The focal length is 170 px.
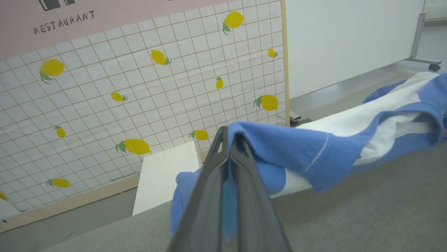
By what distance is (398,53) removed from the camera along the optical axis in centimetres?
110.9

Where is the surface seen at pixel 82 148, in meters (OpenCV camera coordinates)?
(-0.515, 0.106, 0.618)

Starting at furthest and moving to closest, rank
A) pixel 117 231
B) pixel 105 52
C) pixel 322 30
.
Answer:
pixel 322 30 > pixel 105 52 > pixel 117 231

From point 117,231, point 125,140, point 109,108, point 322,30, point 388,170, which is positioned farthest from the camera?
point 322,30

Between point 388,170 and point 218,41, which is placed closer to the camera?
point 388,170

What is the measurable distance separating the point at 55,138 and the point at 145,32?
0.48m

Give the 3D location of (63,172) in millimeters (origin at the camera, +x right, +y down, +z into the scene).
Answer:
(-614, 206, 637)

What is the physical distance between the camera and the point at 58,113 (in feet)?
1.79

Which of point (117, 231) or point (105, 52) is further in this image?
point (105, 52)

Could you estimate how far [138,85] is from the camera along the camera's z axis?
579 mm

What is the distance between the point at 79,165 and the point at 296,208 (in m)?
0.78

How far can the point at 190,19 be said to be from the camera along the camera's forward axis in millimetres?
540

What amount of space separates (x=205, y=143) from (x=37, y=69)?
605 millimetres

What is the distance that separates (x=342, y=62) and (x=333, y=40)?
0.522 feet

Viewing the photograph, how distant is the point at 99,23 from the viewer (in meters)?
0.48

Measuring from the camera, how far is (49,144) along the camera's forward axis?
577 millimetres

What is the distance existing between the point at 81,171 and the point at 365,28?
1.59 metres

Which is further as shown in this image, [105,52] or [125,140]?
[125,140]

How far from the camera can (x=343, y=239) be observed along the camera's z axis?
15.2 cm

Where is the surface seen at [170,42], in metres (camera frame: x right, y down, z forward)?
(-0.166, -0.251, 0.553)

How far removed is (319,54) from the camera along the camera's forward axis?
939 mm

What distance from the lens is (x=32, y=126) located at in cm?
53.7

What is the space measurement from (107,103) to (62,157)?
285mm
